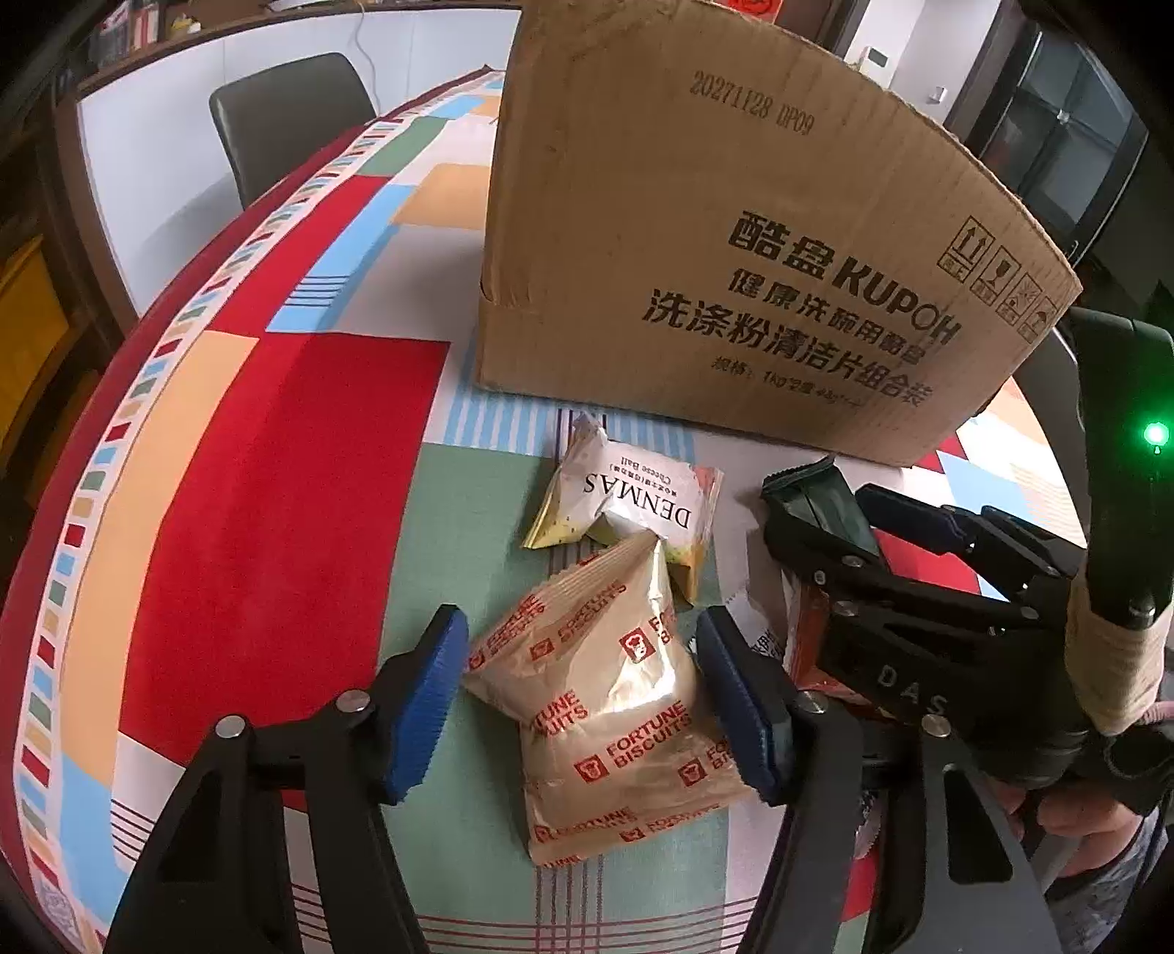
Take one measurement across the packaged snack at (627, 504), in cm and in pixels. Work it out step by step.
True size ~ 5.4 cm
Edges: (551, 479), (710, 532)
Size in pixels = sqrt((710 - 551)**2 + (532 - 479)**2) = 168 px
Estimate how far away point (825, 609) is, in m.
0.133
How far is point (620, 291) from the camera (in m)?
0.127
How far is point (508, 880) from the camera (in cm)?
9.3
